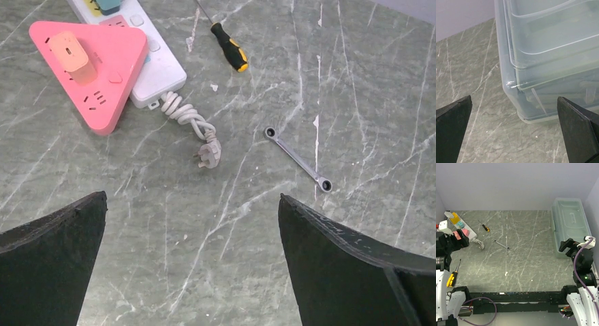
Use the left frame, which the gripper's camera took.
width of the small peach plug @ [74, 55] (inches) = 1.1
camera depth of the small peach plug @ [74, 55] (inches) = 11.7
